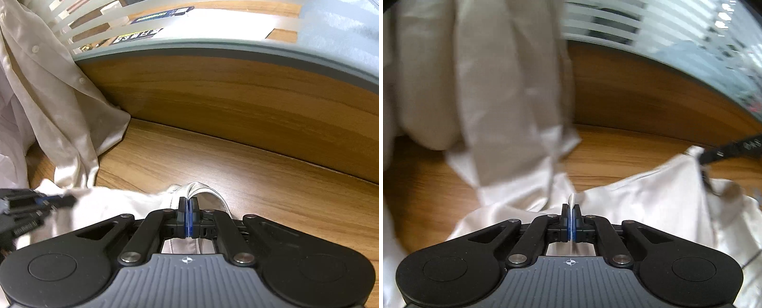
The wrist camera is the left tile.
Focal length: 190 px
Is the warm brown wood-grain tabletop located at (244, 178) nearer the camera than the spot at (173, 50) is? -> No.
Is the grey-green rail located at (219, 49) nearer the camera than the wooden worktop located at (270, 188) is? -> Yes.
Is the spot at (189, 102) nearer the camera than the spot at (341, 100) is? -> No.
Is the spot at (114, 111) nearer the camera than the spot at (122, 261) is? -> No.
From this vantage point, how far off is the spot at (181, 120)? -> 25cm.
